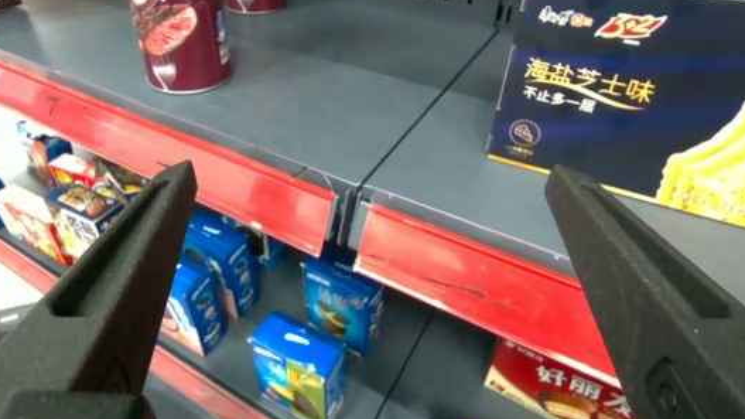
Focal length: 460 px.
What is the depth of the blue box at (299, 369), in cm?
55.6
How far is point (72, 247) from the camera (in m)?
0.687
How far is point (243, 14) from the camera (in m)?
0.484
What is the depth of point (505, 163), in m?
0.294
